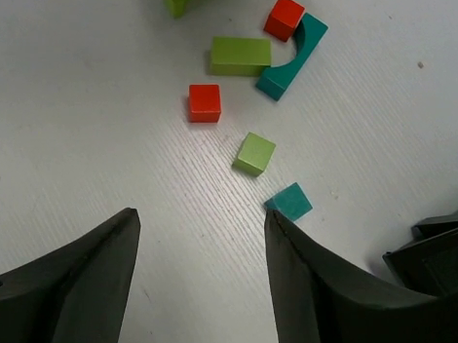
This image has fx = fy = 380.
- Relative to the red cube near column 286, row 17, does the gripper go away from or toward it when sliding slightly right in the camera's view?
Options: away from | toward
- toward
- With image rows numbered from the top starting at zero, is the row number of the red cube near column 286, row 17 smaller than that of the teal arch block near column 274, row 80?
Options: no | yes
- yes
